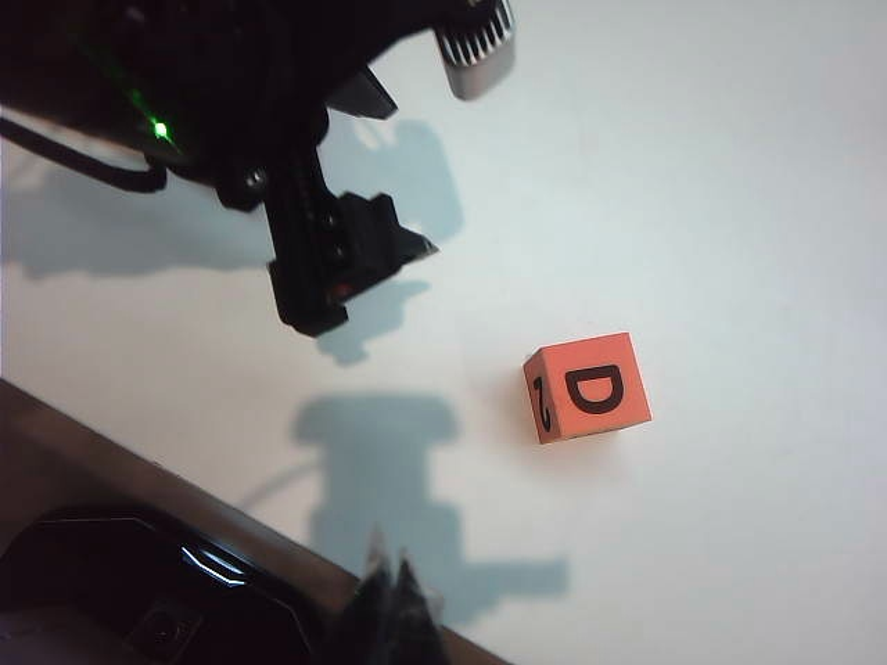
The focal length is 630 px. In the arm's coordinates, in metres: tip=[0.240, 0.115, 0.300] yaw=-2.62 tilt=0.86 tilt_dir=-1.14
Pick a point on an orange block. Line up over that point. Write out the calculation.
Orange block: pixel (589, 387)
Where the gripper would land: (390, 538)
Offset right in the image ~ 0.104 m
Offset up in the image ~ 0.081 m
Image right, in the arm's axes = (cos(yaw), sin(yaw)) = (cos(-2.62), sin(-2.62)) = (-0.867, -0.498)
Image up, in the arm's axes = (-sin(yaw), cos(yaw)) = (0.498, -0.867)
Move = offset right * image right + offset up * image up = 0.104 * (-0.867, -0.498) + 0.081 * (0.498, -0.867) = (-0.050, -0.122) m
New position = tip + move = (0.240, 0.115) + (-0.050, -0.122) = (0.190, -0.007) m
Distance to move = sqrt((-0.050)**2 + (-0.122)**2) = 0.132 m
Already lined up (within 0.02 m)? 0.132 >= 0.02, so no
